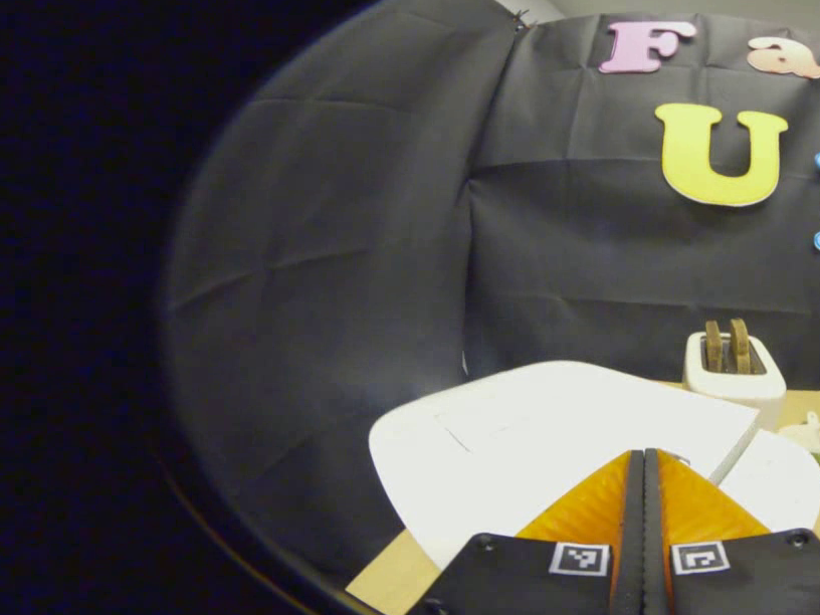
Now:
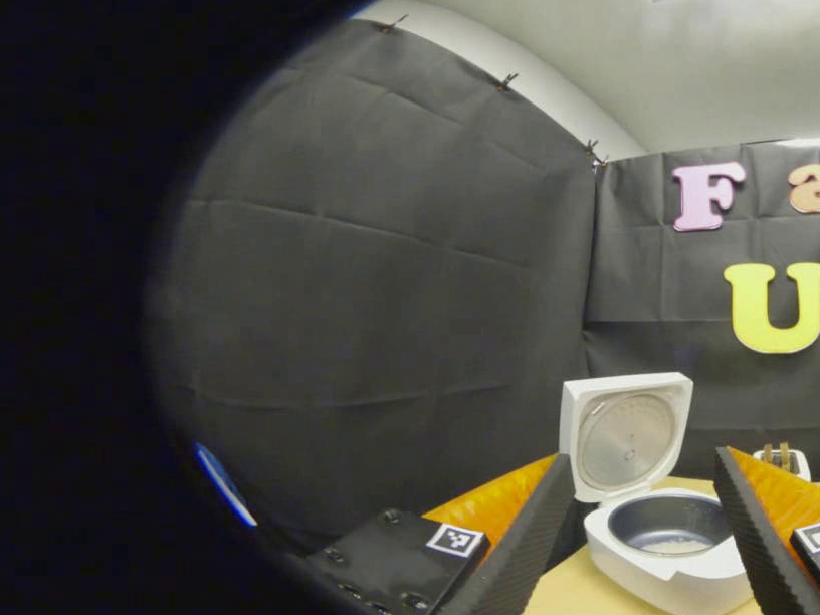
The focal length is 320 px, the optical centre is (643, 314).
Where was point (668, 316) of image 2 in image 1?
[576, 159]
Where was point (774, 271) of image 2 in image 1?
[721, 115]
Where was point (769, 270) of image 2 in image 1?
[714, 113]
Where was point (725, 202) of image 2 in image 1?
[666, 50]
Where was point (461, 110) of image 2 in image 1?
out of view
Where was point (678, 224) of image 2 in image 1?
[605, 67]
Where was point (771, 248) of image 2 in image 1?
[719, 95]
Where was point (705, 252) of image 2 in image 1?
[636, 93]
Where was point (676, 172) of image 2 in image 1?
[613, 26]
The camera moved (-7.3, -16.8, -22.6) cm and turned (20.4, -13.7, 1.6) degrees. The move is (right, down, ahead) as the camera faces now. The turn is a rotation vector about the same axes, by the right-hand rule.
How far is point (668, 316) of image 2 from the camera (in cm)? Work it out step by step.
Match in image 1: (576, 159)
Lens distortion: too large to triangulate
Depth by eye ≈ 107.0 cm
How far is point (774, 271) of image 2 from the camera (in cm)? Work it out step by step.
Match in image 1: (721, 115)
Lens distortion: too large to triangulate
Depth by eye ≈ 97.7 cm
